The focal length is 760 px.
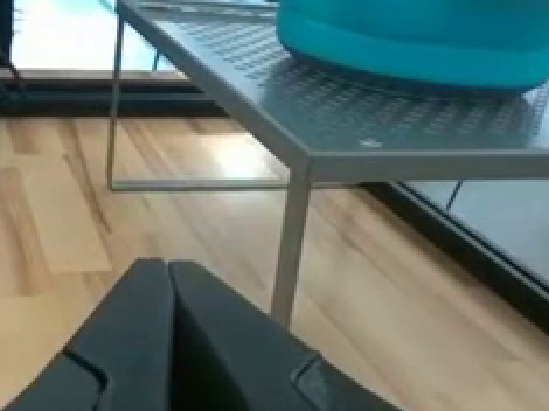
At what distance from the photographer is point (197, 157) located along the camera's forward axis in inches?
27.59

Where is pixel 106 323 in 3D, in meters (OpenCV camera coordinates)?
(-0.018, 0.013, 0.081)

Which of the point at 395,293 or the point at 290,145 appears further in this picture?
the point at 395,293

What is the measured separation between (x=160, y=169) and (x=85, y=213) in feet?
0.384

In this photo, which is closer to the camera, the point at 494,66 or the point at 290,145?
the point at 290,145

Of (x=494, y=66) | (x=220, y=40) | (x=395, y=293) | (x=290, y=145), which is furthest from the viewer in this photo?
(x=395, y=293)

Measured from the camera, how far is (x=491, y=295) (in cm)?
55.5

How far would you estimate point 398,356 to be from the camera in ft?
1.531

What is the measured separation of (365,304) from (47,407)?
1.505 feet

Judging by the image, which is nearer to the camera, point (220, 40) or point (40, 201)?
point (220, 40)

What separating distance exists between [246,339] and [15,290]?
0.399 metres

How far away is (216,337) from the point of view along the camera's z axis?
0.081m

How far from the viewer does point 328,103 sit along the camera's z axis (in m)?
0.358

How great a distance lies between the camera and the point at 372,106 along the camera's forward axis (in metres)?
0.363

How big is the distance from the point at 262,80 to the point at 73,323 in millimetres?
176

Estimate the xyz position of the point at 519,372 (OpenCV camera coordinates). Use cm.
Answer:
(13.3, 9.3, 47.4)

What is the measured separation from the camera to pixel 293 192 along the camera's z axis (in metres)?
0.308

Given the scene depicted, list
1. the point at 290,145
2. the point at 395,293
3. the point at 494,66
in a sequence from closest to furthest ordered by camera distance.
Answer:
the point at 290,145
the point at 494,66
the point at 395,293

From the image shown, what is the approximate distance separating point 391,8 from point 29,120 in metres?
0.475

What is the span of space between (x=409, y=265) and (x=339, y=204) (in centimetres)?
10.2

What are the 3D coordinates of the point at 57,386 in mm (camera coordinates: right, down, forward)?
(-20, 16, 67)

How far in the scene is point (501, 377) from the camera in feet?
1.526

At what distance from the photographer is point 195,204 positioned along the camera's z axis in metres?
0.608
